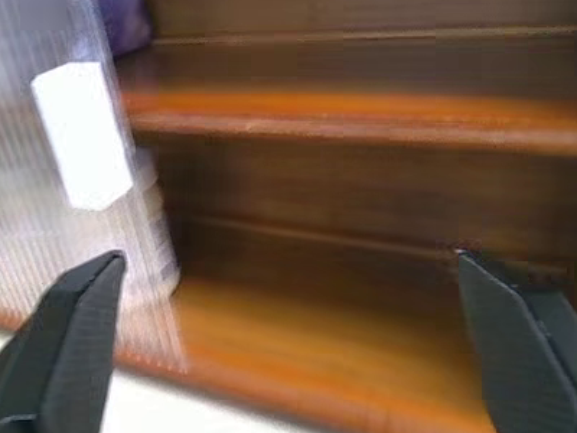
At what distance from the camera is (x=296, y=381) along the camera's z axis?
30.5 cm

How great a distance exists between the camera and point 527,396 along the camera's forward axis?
83mm

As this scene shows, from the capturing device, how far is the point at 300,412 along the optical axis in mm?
303

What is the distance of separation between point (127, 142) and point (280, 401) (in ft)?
0.522

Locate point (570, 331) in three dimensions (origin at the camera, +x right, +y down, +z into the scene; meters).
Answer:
(0.039, 0.016, 0.082)

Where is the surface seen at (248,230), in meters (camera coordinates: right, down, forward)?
(-0.032, 0.011, 0.447)

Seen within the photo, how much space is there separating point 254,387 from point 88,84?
0.587 ft

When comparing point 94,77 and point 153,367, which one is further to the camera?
point 153,367

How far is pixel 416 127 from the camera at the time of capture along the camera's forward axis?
20.9 centimetres

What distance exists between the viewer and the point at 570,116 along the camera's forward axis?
19.3 centimetres

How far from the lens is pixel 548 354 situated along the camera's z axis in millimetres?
78

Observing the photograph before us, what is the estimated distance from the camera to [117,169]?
0.857 feet

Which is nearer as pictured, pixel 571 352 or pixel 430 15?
pixel 571 352

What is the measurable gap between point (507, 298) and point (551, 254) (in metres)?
0.296

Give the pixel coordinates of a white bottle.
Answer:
[153,247]

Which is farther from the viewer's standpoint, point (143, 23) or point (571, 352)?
point (143, 23)

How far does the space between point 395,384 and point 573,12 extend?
0.208m

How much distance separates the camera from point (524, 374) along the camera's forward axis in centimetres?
8.4
